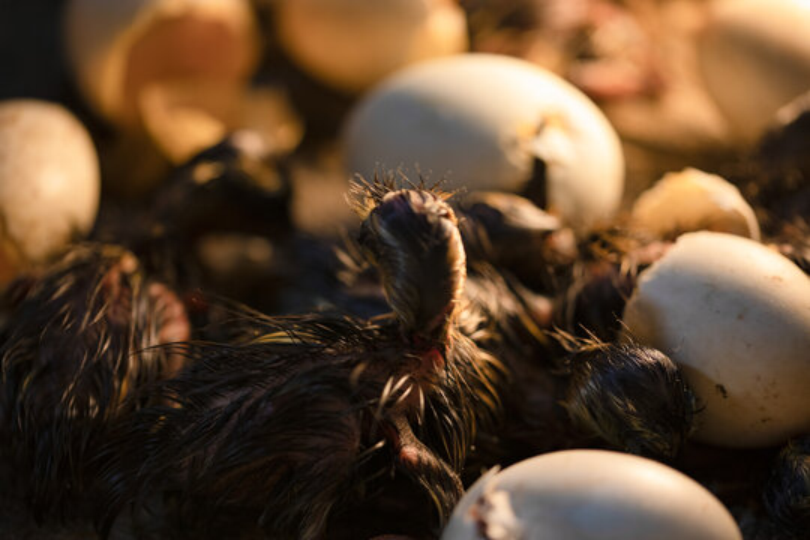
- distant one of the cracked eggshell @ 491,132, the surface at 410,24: surface at 410,24
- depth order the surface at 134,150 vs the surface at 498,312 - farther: surface at 134,150
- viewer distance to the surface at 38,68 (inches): 14.3
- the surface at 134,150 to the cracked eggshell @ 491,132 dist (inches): 4.3
